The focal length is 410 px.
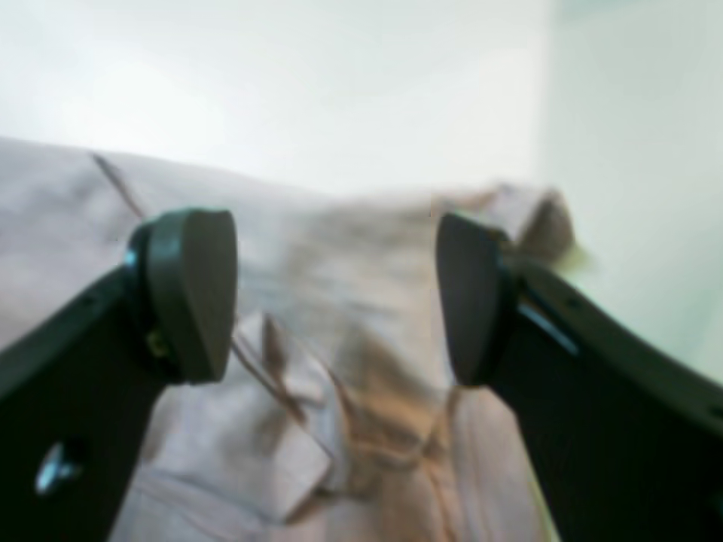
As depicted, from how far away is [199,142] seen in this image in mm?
178

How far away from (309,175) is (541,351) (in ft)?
0.431

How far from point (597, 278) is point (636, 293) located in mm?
17

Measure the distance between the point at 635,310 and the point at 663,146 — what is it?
72mm

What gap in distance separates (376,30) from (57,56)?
0.480 feet

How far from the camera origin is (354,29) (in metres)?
0.186

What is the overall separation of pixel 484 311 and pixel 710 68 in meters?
0.196

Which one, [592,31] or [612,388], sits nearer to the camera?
[612,388]

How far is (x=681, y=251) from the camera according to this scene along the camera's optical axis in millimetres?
181

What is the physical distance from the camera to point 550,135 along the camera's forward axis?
184mm

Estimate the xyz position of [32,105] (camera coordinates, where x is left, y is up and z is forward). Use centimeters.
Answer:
(15.0, 7.5, 17.7)

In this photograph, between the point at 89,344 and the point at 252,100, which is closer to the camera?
the point at 89,344

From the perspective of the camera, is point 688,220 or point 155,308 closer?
point 155,308

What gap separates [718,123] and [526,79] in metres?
0.085

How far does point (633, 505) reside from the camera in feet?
0.188

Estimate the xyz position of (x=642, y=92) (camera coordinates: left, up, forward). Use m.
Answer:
(-0.123, 0.078, 0.188)

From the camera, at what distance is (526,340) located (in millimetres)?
75

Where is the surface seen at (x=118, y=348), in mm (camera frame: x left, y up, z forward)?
(42, -14, 69)

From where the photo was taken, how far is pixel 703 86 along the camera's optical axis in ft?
0.621

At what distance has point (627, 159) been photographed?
184mm

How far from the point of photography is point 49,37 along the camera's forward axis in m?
0.180
